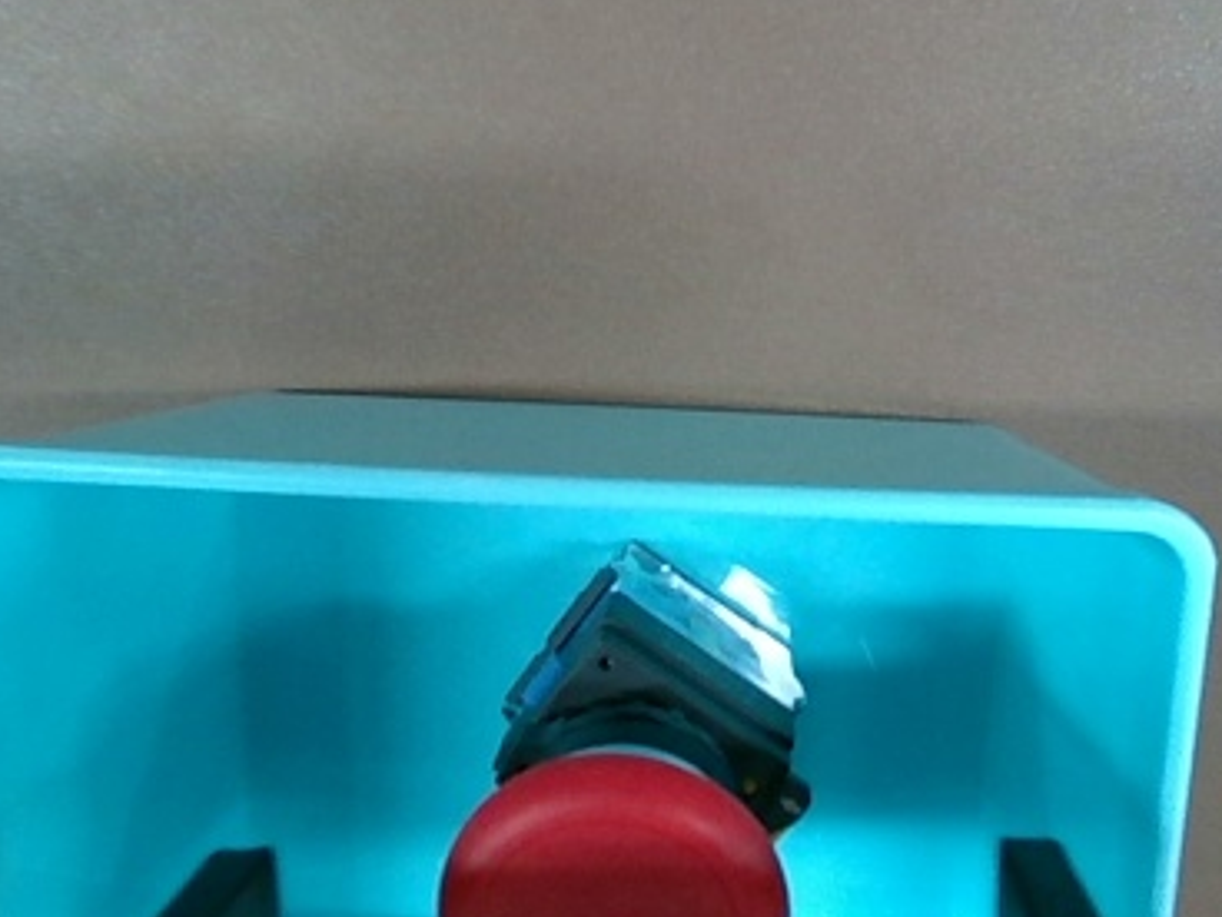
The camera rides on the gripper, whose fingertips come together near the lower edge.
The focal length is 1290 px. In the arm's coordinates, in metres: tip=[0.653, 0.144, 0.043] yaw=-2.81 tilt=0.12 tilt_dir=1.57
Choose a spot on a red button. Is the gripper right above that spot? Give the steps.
Red button: pixel (615, 892)
Where the gripper would land: (643, 880)
Gap right in the picture ≈ 0.000 m
Gap up in the picture ≈ 0.016 m
Picture right, in the arm's axes = (cos(yaw), sin(yaw)) = (cos(-2.81), sin(-2.81)) = (-0.946, -0.326)
Picture up, in the arm's axes = (-sin(yaw), cos(yaw)) = (0.326, -0.946)
Move = gap right × picture right + gap up × picture up = 0.000 × (-0.946, -0.326) + 0.016 × (0.326, -0.946) = (0.005, -0.015) m
Target = tip + move = (0.653, 0.144) + (0.005, -0.015) = (0.658, 0.129) m
Distance to move = √(0.005² + (-0.015)²) = 0.016 m
Lined up (within 0.02 m)? 0.016 < 0.02, so yes
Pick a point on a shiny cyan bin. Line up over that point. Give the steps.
Shiny cyan bin: pixel (244, 619)
Where the gripper would land: (643, 880)
Gap right in the picture ≈ -0.071 m
Gap up in the picture ≈ 0.016 m
Picture right, in the arm's axes = (cos(yaw), sin(yaw)) = (cos(-2.81), sin(-2.81)) = (-0.946, -0.326)
Picture up, in the arm's axes = (-sin(yaw), cos(yaw)) = (0.326, -0.946)
Move = gap right × picture right + gap up × picture up = -0.071 × (-0.946, -0.326) + 0.016 × (0.326, -0.946) = (0.072, 0.008) m
Target = tip + move = (0.653, 0.144) + (0.072, 0.008) = (0.725, 0.152) m
Distance to move = √(0.072² + 0.008²) = 0.072 m
Lined up before the move (within 0.02 m)? 0.072 ≥ 0.02, so no
